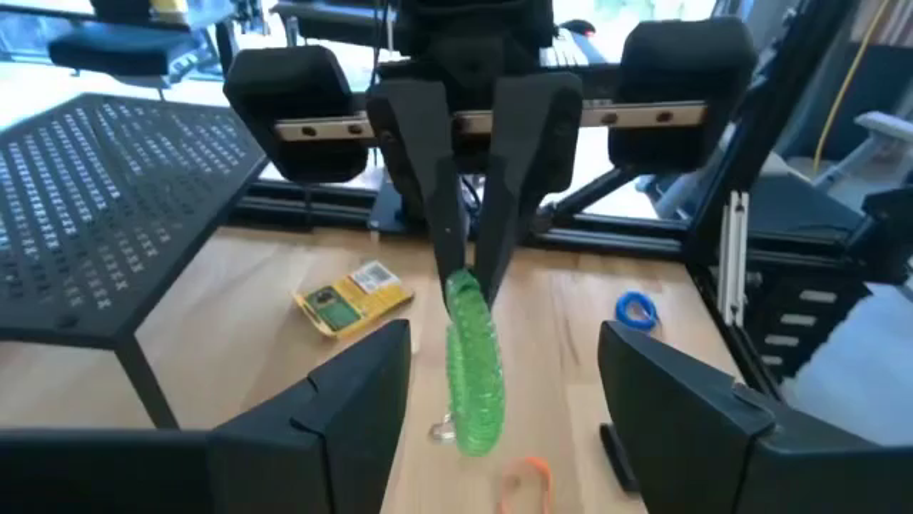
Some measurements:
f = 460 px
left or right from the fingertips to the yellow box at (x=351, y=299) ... Left
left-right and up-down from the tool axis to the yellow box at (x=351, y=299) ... 12.7 cm left, 14.8 cm down
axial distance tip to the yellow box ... 34.8 cm
